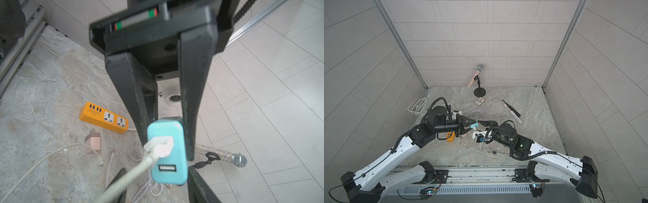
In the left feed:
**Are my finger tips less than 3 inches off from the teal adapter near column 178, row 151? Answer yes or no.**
Yes

